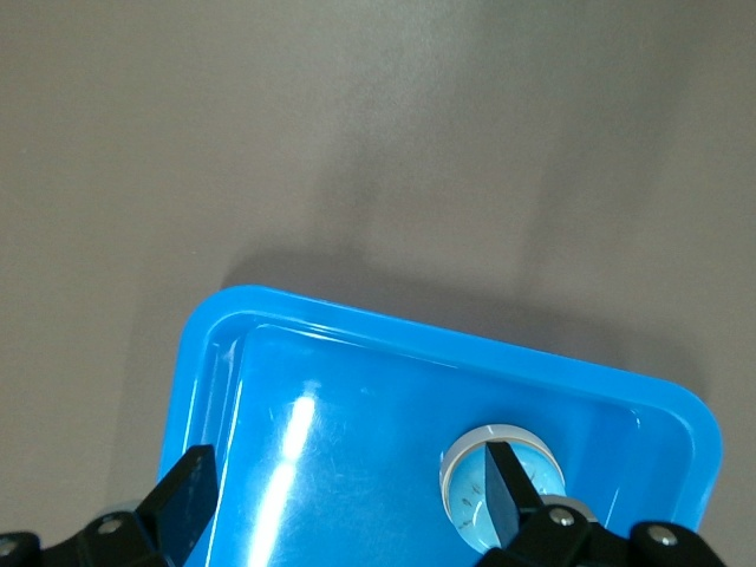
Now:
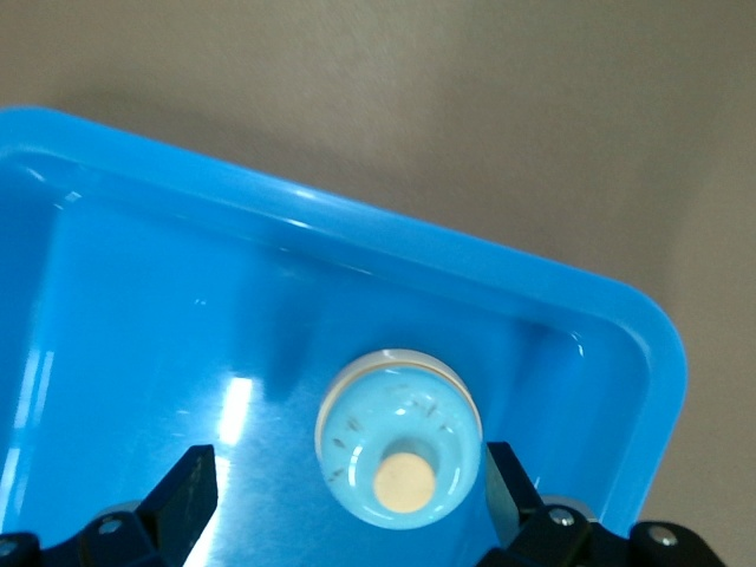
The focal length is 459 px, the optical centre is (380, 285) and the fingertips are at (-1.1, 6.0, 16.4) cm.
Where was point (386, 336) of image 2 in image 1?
[490, 414]
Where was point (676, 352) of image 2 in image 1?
[712, 428]
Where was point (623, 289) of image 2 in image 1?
[668, 387]
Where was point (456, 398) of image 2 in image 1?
[545, 462]
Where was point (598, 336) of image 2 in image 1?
[650, 416]
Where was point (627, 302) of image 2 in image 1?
[672, 396]
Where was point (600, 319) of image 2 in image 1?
[652, 408]
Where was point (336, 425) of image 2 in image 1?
[463, 488]
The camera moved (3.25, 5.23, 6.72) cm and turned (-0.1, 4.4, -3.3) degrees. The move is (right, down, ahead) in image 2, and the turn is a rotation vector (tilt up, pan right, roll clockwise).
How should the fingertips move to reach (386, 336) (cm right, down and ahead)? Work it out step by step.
Match in image 1: (490, 414)
Lens distortion: small
Corrected for the turn = (490, 414) rotated by (0.1, -4.4, 3.3) degrees = (446, 416)
Disparity in y = 416 − 336 = 80 px
Pixels from centre = 416 − 285 = 131 px
Depth = (focal length × move down − pixels from centre × move ahead) / disparity = (459 × 5.23 − 131 × 6.72) / 80 = (2400.57 − 880.32) / 80 = 1520.25 / 80 = 19.0 cm
Right of the camera = (x − centre x) × depth / focal length = (386 − 380) × 19.0 / 459 = 0.2 cm
Down from the camera = (y − centre y) × depth / focal length = (336 − 285) × 19.0 / 459 = 2.1 cm
Offset = (right, down, depth) − fingertips = (0.2, 2.1, 19.0) − (-1.1, 6.0, 16.4) = (1.3, -3.9, 2.6) cm
Between the fingers? no
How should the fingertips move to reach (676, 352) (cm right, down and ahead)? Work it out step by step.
Match in image 1: (712, 428)
Lens distortion: small
Corrected for the turn = (712, 428) rotated by (0.1, -4.4, 3.3) degrees = (653, 437)
Disparity in y = 437 − 352 = 85 px
Pixels from centre = 437 − 285 = 152 px
Depth = (focal length × move down − pixels from centre × move ahead) / disparity = (459 × 5.23 − 152 × 6.72) / 85 = (2400.57 − 1021.44) / 85 = 1379.13 / 85 = 16.2 cm
Right of the camera ≈ 10.6 cm
Down from the camera ≈ 2.4 cm
Offset = (right, down, depth) − fingertips = (10.6, 2.4, 16.2) − (-1.1, 6.0, 16.4) = (11.7, -3.6, -0.2) cm
Between the fingers? no
